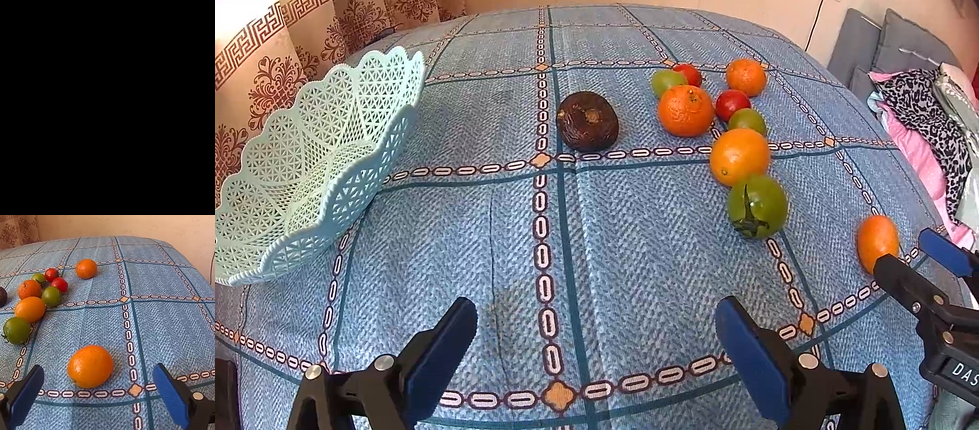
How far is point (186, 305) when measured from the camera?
203 mm

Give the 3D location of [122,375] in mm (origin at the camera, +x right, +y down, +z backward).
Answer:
(15, 51, -138)

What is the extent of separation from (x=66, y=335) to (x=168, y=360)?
11.9 centimetres

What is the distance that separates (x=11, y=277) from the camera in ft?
0.930

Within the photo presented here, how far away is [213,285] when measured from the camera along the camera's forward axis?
1196 millimetres

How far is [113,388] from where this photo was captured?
0.423 feet

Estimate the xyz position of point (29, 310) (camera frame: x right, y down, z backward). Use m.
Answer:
(-0.098, -0.016, -0.171)

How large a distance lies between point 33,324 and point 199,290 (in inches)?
11.02

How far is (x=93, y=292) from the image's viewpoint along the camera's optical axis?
22.9cm

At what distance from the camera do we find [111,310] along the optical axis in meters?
0.200

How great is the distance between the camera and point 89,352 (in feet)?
0.406

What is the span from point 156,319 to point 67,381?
4.99 inches

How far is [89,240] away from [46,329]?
39.0cm

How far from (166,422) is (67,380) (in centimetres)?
10.1

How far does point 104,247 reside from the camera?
37.2 centimetres

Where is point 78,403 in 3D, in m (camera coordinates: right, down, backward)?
(-0.025, 0.073, -0.119)

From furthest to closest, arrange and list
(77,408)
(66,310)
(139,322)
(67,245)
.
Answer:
(67,245), (66,310), (139,322), (77,408)

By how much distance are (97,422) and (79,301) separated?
6.41 inches

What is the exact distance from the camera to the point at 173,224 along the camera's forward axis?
87.4cm

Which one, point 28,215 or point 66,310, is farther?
point 28,215

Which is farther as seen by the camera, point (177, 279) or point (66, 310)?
point (177, 279)

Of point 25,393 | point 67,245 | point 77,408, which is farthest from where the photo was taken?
point 67,245

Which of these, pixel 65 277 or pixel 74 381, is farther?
pixel 65 277
